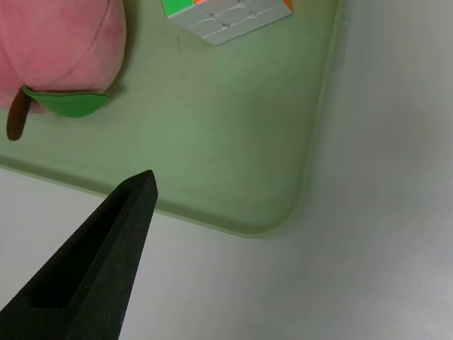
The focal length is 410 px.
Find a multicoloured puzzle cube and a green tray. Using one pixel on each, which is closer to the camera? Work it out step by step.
Multicoloured puzzle cube: at (223, 4), depth ~ 21.0 cm
Green tray: at (209, 118), depth ~ 26.8 cm
Depths: 21.0 < 26.8
Closer: multicoloured puzzle cube
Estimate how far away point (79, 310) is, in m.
0.072
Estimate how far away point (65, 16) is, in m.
0.221
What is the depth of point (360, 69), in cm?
23.7
